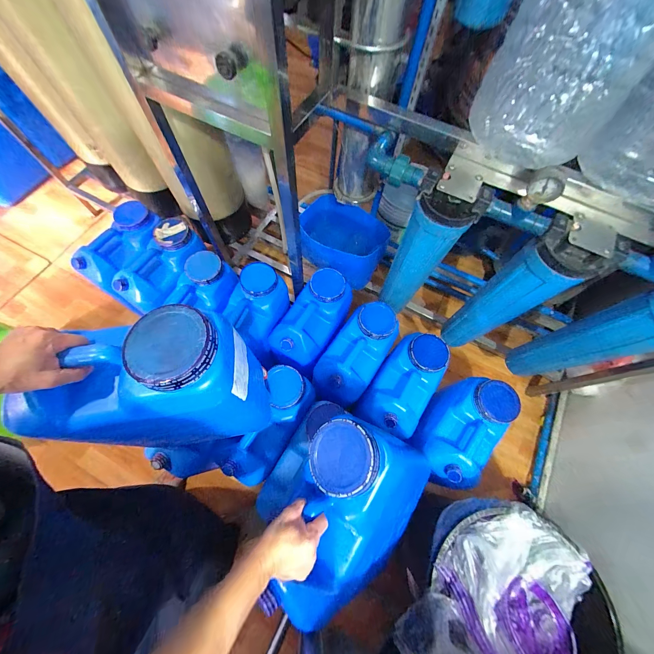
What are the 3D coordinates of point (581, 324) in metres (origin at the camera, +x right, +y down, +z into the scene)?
(0.672, -0.008, 0.740)

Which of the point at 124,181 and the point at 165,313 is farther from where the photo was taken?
the point at 124,181

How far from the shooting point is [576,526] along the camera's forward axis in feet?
2.990

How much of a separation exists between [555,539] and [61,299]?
2182 millimetres

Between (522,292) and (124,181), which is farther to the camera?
(124,181)

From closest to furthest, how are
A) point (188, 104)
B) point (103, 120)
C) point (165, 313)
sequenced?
point (165, 313)
point (188, 104)
point (103, 120)

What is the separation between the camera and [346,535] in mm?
472

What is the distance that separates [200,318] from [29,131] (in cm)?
194.6

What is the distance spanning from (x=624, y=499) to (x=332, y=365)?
0.970 m

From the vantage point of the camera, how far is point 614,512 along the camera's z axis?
0.851 meters

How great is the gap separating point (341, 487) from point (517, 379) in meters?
1.213

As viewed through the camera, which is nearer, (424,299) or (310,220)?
(310,220)

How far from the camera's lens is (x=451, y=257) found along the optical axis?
157.3 centimetres

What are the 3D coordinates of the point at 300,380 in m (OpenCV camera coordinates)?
(-0.077, 0.154, 0.799)

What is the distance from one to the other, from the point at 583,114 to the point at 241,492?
1355mm

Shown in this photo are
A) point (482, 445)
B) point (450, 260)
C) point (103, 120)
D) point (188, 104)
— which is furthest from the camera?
point (450, 260)

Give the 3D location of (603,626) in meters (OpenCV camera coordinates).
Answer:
(0.555, 0.602, 0.562)

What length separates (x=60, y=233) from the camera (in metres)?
1.595

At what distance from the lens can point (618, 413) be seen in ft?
3.178

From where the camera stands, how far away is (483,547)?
57.4 cm

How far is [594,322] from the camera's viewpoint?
27.28 inches

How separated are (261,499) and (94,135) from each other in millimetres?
1393

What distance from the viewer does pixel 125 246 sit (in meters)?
1.051
